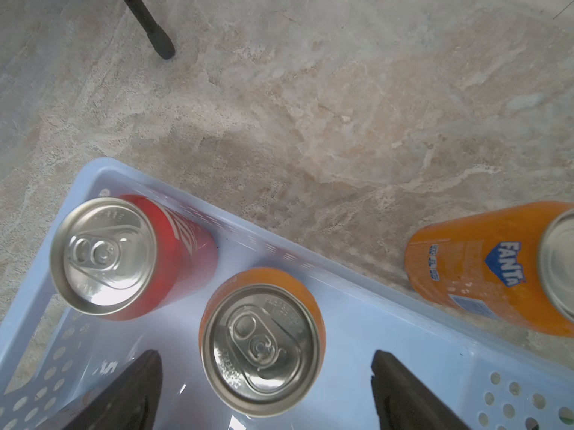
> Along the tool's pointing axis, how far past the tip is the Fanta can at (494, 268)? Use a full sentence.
Projected onto the approach axis, the distance from the fingertips to the Fanta can at (494, 268) comes to 1.9 in.
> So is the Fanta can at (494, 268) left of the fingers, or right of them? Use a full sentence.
The Fanta can at (494, 268) is positioned to the gripper's right.
